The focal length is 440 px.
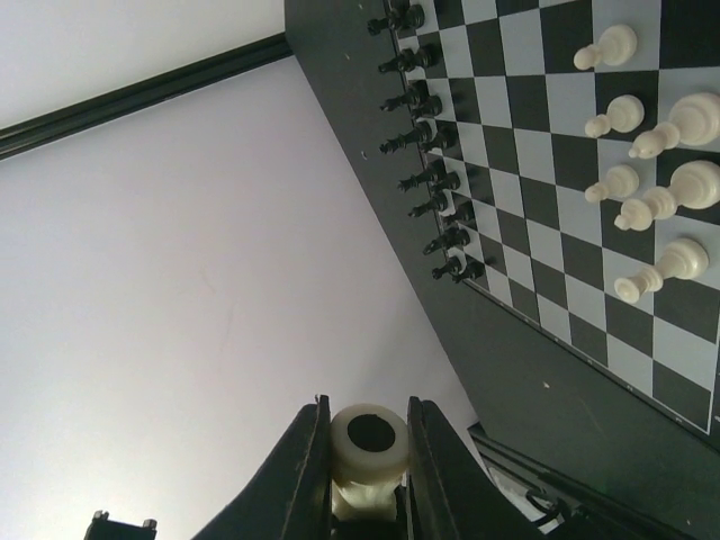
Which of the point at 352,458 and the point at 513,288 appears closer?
the point at 352,458

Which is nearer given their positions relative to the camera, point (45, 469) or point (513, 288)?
point (513, 288)

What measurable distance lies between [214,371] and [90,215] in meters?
0.319

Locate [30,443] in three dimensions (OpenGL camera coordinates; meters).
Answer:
(-0.478, -0.254, -0.641)

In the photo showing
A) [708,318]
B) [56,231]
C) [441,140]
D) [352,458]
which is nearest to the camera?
[352,458]

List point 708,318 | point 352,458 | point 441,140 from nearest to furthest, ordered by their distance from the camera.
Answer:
point 352,458
point 708,318
point 441,140

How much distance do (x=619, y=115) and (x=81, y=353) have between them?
0.740 metres

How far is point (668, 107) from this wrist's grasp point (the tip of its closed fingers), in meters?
0.180

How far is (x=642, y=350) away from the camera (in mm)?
253

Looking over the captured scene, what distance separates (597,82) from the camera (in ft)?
0.666

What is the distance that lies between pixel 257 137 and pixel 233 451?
51.2cm

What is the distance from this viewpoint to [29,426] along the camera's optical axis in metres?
0.644

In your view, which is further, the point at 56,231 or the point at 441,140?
the point at 56,231

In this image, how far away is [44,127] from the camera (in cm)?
68.7

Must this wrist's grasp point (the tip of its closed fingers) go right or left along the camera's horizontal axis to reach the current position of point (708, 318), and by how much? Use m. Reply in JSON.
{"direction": "right", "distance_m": 0.163}

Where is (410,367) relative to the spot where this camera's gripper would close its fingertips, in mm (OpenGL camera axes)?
(87, -125, -631)

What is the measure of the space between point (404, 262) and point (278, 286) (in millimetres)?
212

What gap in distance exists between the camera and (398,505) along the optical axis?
90mm

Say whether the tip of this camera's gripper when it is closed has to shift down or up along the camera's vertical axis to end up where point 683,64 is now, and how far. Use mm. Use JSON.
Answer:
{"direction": "up", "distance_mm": 112}

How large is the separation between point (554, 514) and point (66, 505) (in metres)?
0.664

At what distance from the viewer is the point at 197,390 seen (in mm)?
680

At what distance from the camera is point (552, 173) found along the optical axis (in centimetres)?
25.8

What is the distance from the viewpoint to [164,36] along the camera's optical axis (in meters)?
0.651

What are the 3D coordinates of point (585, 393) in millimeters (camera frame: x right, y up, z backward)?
(183, -97, -347)

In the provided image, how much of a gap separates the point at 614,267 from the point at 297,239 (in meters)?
0.548

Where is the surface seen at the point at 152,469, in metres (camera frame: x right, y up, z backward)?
(-0.305, -0.299, -0.656)

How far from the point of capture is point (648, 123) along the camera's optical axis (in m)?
0.189
